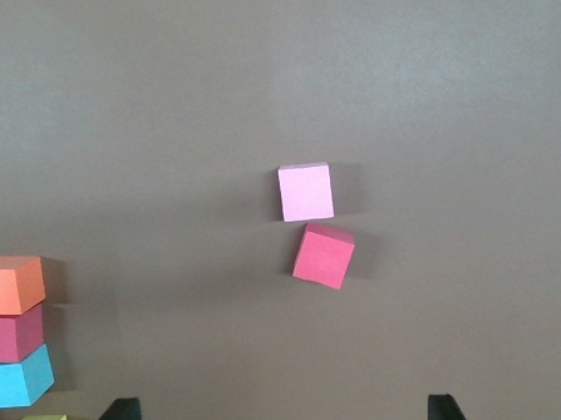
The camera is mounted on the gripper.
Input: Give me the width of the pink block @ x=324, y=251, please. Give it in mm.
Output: 60 mm
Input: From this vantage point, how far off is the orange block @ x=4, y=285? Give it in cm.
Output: 59 cm
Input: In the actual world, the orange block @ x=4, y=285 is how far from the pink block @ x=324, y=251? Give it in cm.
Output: 39 cm
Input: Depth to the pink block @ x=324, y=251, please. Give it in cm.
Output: 58 cm
